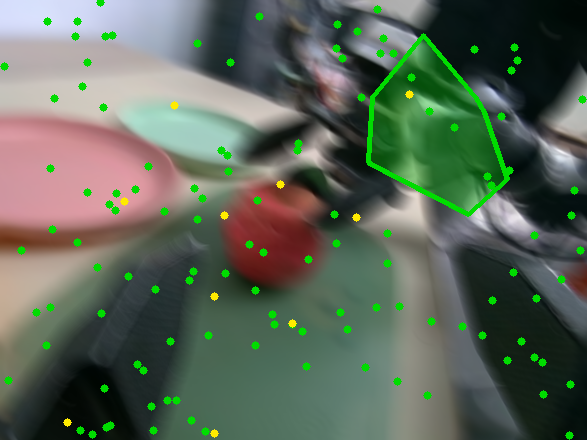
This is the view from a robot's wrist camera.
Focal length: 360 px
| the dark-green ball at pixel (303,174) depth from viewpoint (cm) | 34.0 |
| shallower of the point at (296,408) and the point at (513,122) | point at (296,408) |
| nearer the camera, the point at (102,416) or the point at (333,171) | point at (102,416) |
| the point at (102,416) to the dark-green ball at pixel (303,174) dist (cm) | 29.4 |
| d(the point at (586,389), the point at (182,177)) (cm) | 38.1 |
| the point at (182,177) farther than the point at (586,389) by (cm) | 33.4 |
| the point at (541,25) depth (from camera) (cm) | 84.3 |
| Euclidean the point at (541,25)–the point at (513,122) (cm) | 76.4 |
